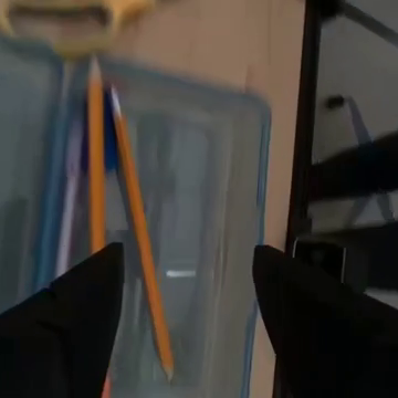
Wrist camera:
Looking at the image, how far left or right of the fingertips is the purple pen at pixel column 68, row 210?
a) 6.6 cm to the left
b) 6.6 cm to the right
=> a
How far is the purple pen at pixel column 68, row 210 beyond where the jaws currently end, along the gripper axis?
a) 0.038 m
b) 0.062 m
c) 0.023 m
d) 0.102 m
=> d
